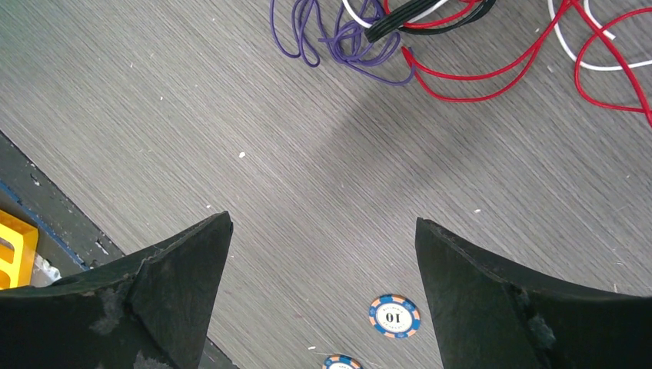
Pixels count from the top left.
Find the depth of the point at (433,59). ~19.5 centimeters
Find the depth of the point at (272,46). ~22.2 centimeters
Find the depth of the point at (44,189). ~34.7 centimeters
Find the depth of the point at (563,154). ~19.1 centimeters
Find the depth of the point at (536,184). ~20.1 centimeters
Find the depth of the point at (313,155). ~24.0 centimeters
